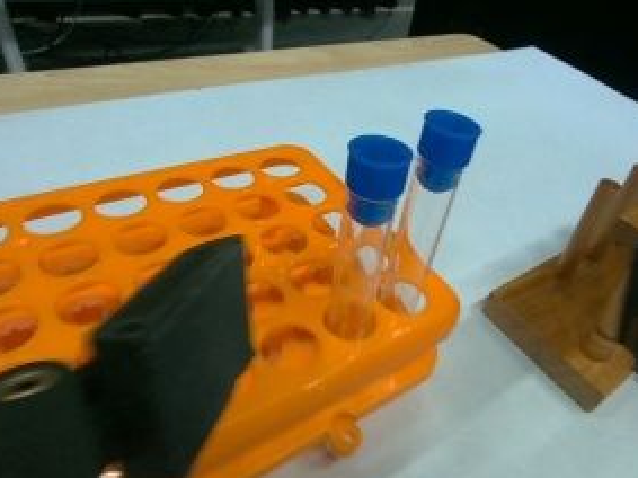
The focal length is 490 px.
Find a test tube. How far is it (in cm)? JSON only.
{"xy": [377, 163], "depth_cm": 11.7}
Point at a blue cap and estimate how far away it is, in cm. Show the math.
Pixel: (452, 131)
Endpoints: (426, 188), (457, 113)
Size in pixels = sqrt((457 - 426)**2 + (188 - 113)**2) = 81 px
Real size ~ 2.3 cm
Depth = focal length * real size / size in pixels = 490 * 2.3 / 81 = 13.9 cm
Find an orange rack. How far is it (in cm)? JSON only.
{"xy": [30, 264], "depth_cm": 15.6}
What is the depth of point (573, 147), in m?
0.405
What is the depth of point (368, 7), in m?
2.480
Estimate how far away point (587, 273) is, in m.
0.258
